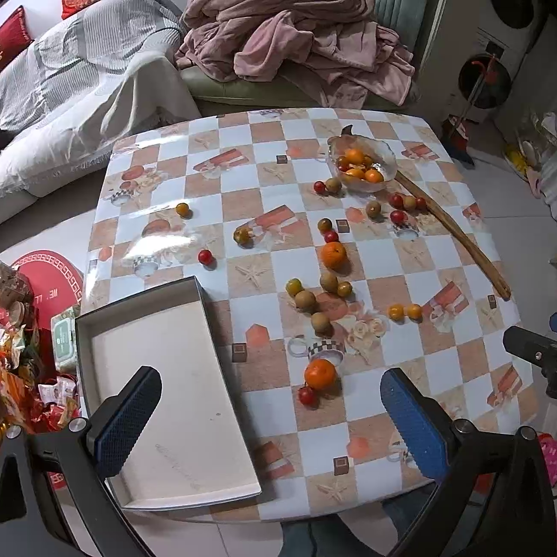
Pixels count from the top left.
| the orange fruit at x=320, y=372 est. width | 1.5 inches |
